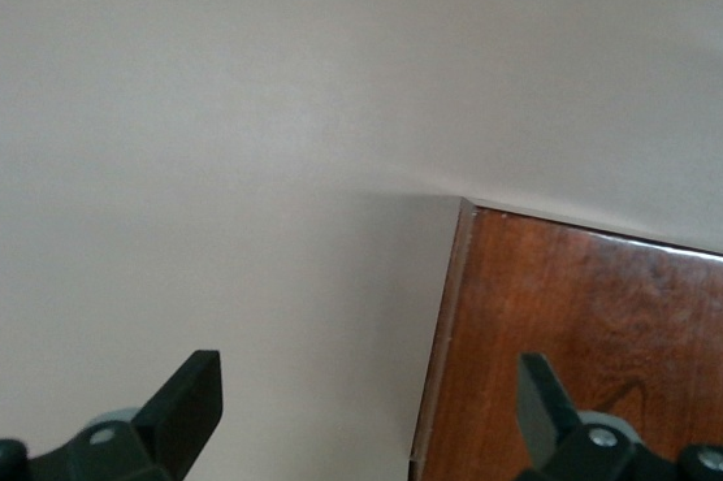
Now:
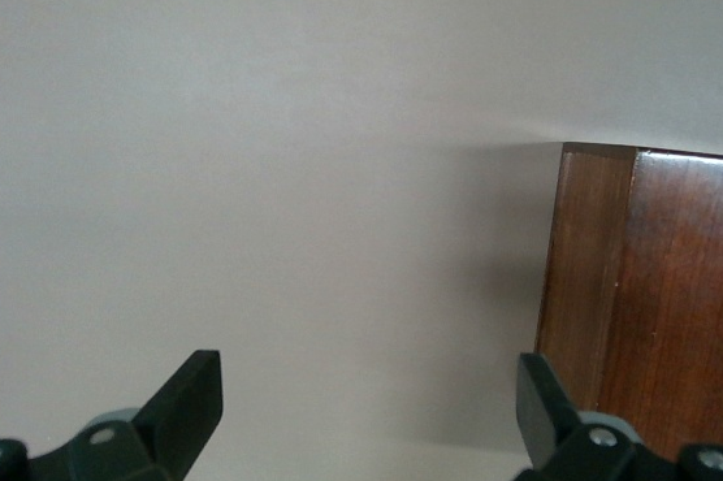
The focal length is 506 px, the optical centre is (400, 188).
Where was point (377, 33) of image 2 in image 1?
[293, 77]
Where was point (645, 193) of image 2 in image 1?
[481, 251]
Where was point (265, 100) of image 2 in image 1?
[183, 131]
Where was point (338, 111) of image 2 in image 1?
[250, 147]
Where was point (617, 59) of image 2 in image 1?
[518, 119]
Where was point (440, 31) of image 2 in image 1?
[351, 80]
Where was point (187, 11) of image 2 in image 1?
[121, 42]
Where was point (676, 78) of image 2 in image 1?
[576, 143]
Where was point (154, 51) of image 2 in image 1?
[86, 77]
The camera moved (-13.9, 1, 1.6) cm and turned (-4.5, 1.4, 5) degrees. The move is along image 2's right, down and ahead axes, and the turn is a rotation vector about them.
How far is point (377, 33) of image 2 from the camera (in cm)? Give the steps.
In image 1: (293, 77)
Lens distortion: small
With the camera's turn undone = (293, 77) rotated by (4.5, -1.4, -5) degrees = (266, 44)
Shift in x = 266 - 377 = -111 px
Pixels from centre = 266 - 400 = -134 px
Depth = (focal length * move right - pixels from centre * move ahead) / shift = (506 * (-13.9) - (-134) * 1.6) / (-111) = (-7033.4 - (-214.4)) / (-111) = -6819 / (-111) = 61.4 cm
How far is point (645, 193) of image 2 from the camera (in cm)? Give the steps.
In image 1: (481, 251)
Lens distortion: small
With the camera's turn undone = (481, 251) rotated by (4.5, -1.4, -5) degrees = (471, 204)
Shift in x = 471 - 645 = -174 px
Pixels from centre = 471 - 400 = 71 px
Depth = (focal length * move right - pixels from centre * move ahead) / shift = (506 * (-13.9) - 71 * 1.6) / (-174) = (-7033.4 - 113.6) / (-174) = -7147 / (-174) = 41.1 cm
